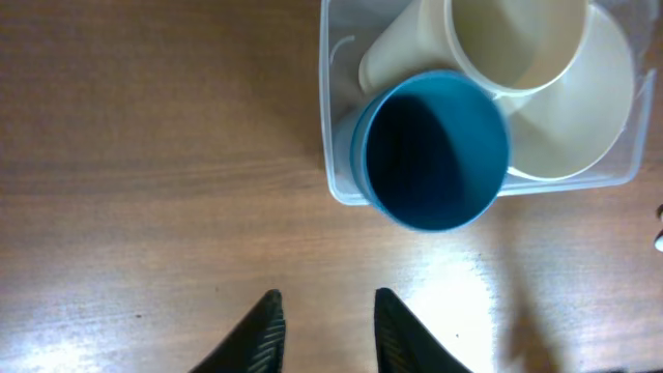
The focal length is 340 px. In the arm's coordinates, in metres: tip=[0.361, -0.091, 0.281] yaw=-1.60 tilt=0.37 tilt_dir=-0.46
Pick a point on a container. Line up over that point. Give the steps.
Container: pixel (355, 20)
Where the gripper would land: (291, 185)
Gap right in the picture ≈ 0.070 m
Gap up in the picture ≈ 0.180 m
Picture right, in the arm's axes = (cos(yaw), sin(yaw)) = (cos(-1.60), sin(-1.60)) = (-0.029, -1.000)
Picture up, in the arm's axes = (-sin(yaw), cos(yaw)) = (1.000, -0.029)
Move = gap right × picture right + gap up × picture up = 0.070 × (-0.029, -1.000) + 0.180 × (1.000, -0.029) = (0.178, -0.075) m
Target = tip + move = (0.361, -0.091) + (0.178, -0.075) = (0.539, -0.166) m
Distance to move = √(0.178² + (-0.075)²) = 0.193 m
Lined up before the move (within 0.02 m)? 0.193 ≥ 0.02, so no
